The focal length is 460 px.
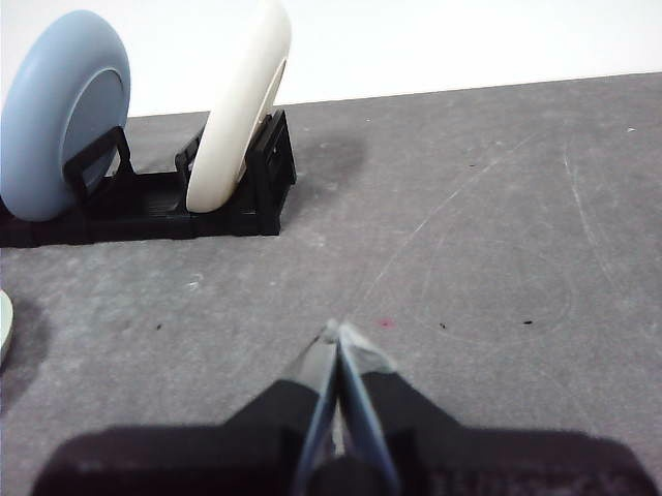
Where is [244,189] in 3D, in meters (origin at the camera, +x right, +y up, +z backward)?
(-0.084, 0.051, -0.414)

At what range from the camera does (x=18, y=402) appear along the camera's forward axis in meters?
0.285

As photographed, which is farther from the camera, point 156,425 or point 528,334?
point 528,334

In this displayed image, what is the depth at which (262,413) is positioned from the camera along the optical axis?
8.2 centimetres

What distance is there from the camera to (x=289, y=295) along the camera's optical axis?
345 mm

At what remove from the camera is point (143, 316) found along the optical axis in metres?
0.342

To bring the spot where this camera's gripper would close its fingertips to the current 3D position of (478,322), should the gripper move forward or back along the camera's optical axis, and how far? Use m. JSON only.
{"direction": "forward", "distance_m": 0.166}

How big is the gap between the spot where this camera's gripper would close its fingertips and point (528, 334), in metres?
0.195

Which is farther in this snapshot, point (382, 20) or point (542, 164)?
point (382, 20)

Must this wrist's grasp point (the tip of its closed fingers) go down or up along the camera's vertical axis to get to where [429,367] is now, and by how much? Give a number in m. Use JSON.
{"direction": "down", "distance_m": 0.045}

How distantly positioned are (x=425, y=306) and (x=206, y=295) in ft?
0.539

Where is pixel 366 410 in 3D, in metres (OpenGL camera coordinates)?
(0.005, -0.030, -0.086)

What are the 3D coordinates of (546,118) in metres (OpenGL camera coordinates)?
(0.257, 0.160, -0.582)

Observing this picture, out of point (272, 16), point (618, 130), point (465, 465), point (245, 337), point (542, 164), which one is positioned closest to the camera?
point (465, 465)

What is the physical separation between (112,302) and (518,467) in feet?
1.198

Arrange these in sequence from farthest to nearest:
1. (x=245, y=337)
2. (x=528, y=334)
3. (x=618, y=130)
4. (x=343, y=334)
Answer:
(x=618, y=130)
(x=245, y=337)
(x=528, y=334)
(x=343, y=334)

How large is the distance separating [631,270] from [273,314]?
0.828 feet

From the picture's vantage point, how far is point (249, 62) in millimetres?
328

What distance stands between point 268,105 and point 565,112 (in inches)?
15.72

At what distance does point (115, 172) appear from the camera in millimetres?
525

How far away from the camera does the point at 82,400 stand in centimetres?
28.1

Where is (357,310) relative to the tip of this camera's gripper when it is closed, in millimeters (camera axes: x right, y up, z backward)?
(13, -18, -189)

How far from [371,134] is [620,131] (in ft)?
0.928

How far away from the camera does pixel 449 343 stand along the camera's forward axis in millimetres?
288

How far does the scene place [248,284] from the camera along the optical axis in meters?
0.361

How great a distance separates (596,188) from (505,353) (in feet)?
0.757
